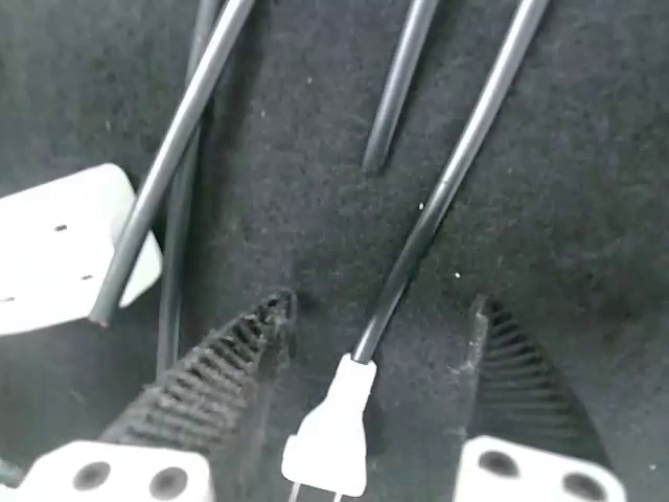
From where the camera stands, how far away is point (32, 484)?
7.1 cm

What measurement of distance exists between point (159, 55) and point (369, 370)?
90 mm

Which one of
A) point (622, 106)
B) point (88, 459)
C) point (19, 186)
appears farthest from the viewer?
point (19, 186)

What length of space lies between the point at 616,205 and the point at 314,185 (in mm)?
65

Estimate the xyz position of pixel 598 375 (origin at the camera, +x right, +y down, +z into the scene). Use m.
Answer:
(0.067, 0.033, 0.118)

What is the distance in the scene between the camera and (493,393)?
0.089 m

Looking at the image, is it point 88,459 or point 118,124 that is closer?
point 88,459

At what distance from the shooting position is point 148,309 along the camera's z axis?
12.7cm

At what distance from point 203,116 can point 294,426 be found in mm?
88

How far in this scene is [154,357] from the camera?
133 millimetres

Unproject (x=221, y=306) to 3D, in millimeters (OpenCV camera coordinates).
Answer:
(-28, 16, 124)

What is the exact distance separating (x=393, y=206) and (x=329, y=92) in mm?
29

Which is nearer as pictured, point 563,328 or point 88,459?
point 88,459

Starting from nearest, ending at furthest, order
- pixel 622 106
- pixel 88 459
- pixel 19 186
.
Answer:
1. pixel 88 459
2. pixel 622 106
3. pixel 19 186

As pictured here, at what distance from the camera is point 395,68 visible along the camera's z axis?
9.6 centimetres

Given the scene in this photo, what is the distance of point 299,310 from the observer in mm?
122

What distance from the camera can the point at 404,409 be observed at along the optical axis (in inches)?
5.10

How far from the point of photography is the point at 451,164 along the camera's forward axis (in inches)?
4.04

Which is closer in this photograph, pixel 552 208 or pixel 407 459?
pixel 552 208

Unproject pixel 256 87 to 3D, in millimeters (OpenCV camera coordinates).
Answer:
(-15, -34, 102)

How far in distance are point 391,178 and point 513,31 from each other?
0.120ft

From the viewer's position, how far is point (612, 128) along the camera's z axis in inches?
3.80

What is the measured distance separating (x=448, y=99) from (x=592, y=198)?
0.038m
